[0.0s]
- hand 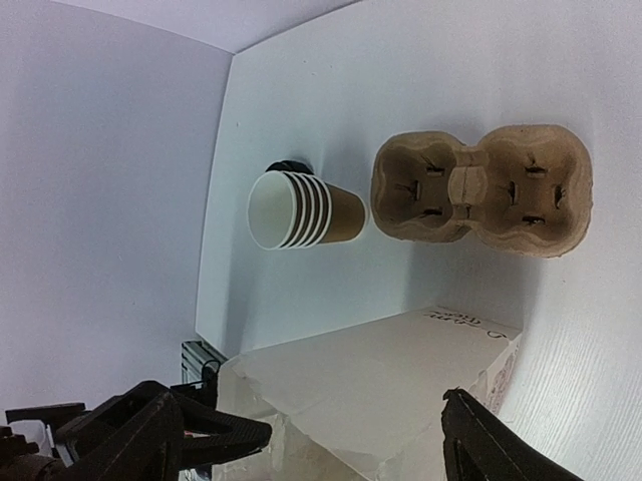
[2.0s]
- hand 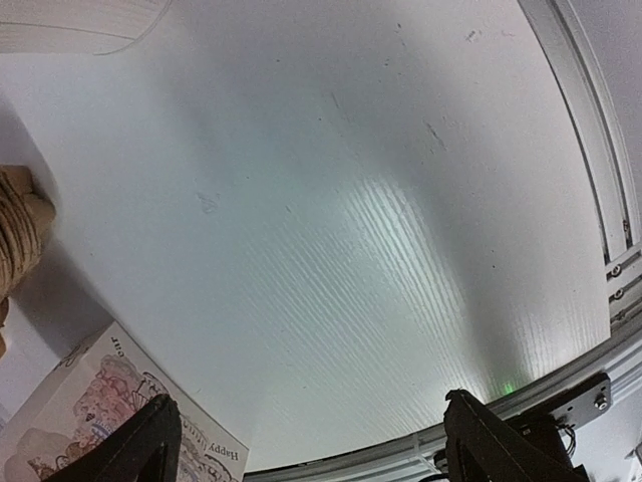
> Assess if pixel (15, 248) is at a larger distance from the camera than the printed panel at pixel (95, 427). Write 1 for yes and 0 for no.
0
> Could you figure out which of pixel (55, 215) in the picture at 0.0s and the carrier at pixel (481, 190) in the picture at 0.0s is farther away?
Pixel (55, 215) in the picture at 0.0s
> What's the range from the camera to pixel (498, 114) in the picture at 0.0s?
~32.9 cm
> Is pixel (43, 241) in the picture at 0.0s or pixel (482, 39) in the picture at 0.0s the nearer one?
Pixel (482, 39) in the picture at 0.0s
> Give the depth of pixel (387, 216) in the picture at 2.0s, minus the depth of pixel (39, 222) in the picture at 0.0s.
-33.7 cm
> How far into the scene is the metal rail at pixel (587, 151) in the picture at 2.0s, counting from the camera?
~18.4 cm
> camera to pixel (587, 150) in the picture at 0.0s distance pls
~25.8 cm
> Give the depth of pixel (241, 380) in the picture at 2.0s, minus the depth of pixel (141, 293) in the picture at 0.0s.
-44.0 cm
